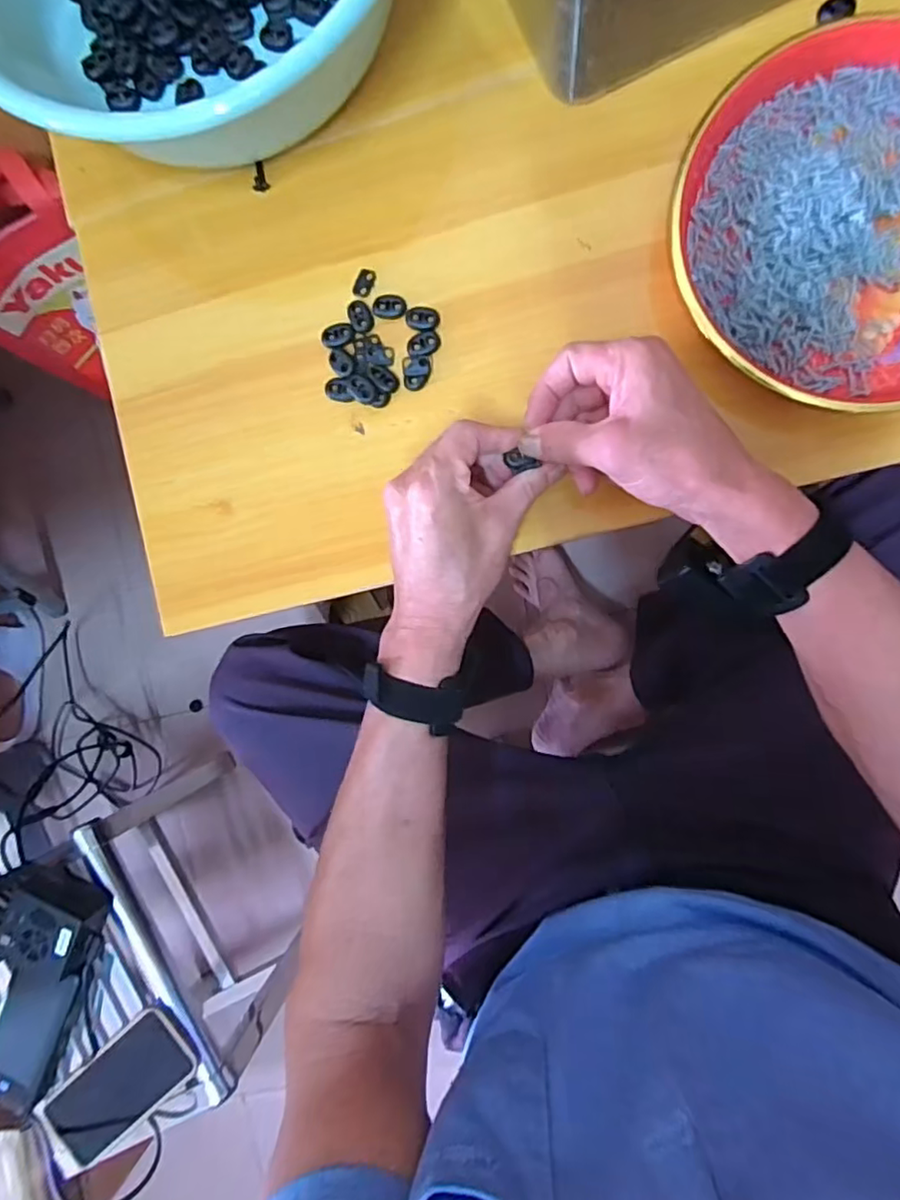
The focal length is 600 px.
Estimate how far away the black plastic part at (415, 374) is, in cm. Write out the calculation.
Opposite edges: (417, 356), (417, 391)
Actual size ≈ 2.3 cm
Size in the image = 391 - 356 = 35 px
Depth = focal length * actual size / size in the image = 600 * 2.3 / 35 = 39.4 cm
